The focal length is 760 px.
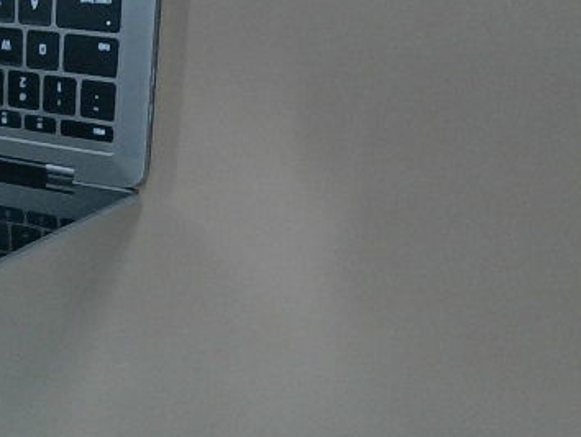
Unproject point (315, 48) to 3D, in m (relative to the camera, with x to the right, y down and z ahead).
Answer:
(0.010, -0.066, 0.296)

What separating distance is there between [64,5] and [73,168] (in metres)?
0.07

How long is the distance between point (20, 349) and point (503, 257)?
0.23m

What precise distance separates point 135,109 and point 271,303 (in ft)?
0.33

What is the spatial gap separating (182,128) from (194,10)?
49 mm

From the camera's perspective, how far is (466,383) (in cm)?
30.2

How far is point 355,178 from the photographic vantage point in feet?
0.99

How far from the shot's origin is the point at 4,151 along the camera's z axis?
338mm

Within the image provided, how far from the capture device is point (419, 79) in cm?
28.7

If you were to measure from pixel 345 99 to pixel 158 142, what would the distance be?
0.08m

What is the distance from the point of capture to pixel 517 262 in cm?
28.8

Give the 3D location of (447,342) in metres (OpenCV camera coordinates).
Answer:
(0.061, 0.048, 0.301)

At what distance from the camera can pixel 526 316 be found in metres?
0.29

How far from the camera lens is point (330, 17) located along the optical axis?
0.29m

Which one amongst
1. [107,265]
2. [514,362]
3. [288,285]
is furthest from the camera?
[107,265]

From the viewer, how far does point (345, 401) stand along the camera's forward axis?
318 millimetres

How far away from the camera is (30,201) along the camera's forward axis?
12.13 inches

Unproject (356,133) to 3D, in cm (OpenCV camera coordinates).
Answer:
(2.6, -3.3, 29.7)

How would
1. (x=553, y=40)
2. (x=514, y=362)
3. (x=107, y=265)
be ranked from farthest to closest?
1. (x=107, y=265)
2. (x=514, y=362)
3. (x=553, y=40)

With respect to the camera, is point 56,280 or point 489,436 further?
point 56,280

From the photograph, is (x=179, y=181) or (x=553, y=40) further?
(x=179, y=181)

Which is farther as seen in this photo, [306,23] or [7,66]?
[7,66]
